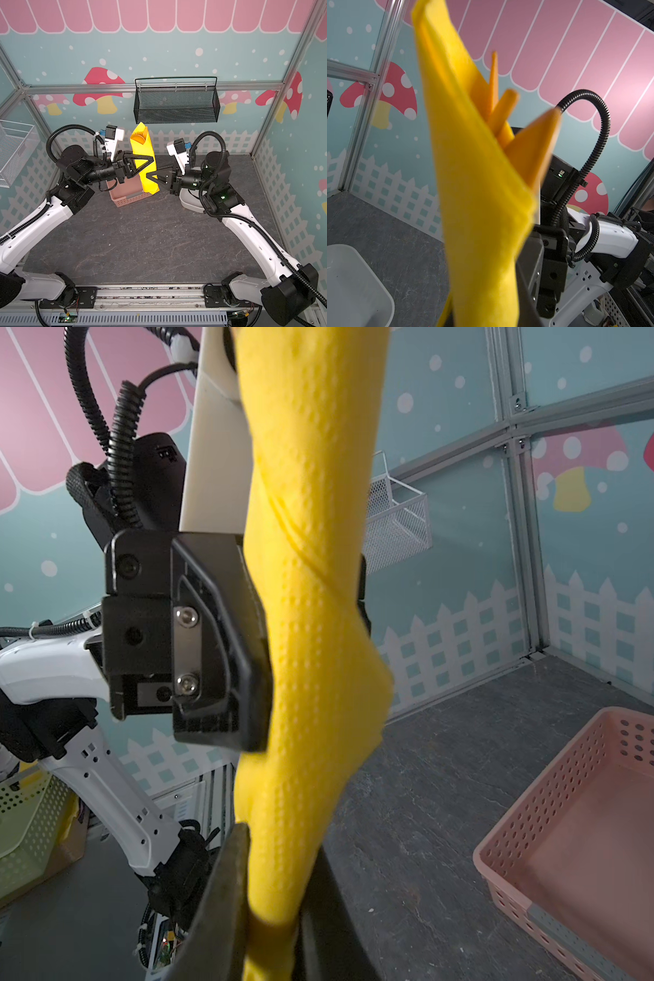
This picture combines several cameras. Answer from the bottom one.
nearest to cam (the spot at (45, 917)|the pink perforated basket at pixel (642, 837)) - The pink perforated basket at pixel (642, 837).
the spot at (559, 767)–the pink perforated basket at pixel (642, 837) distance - 10 centimeters.
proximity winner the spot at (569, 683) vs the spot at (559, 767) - The spot at (559, 767).
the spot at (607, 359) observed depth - 53 centimeters.
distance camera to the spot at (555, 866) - 49 centimeters.
